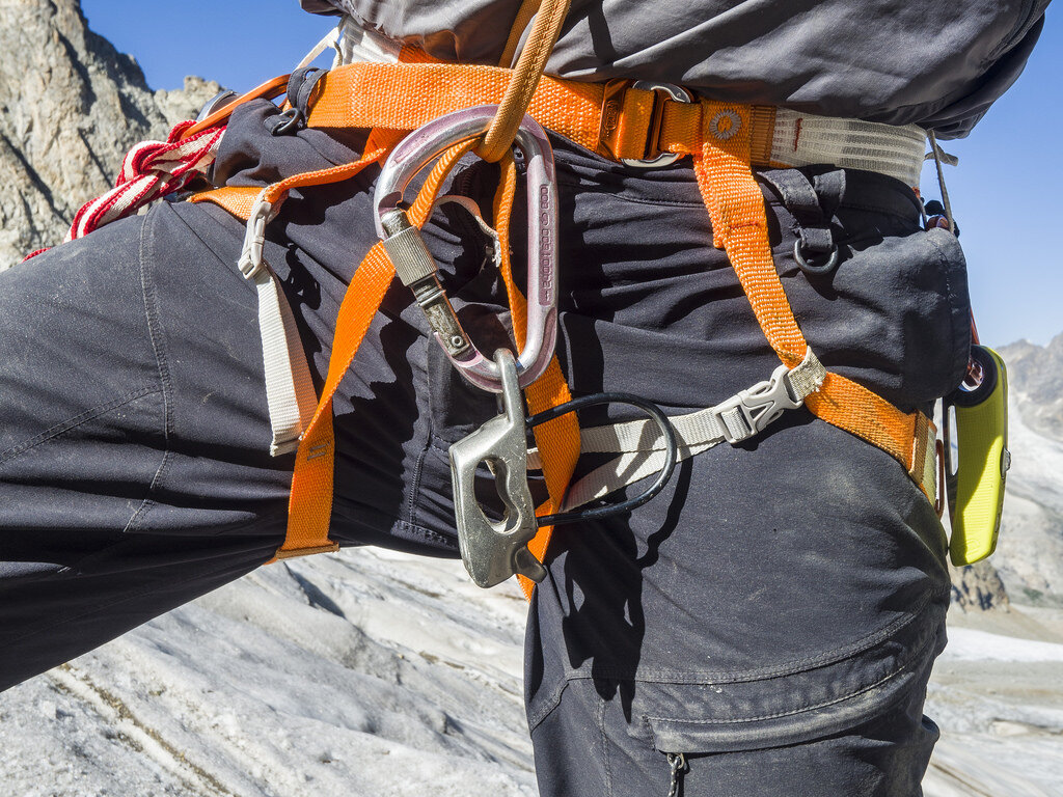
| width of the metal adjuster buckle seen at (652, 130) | 1.4 inches |
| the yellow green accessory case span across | 1.2 inches |
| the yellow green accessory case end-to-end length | 4.0 inches |
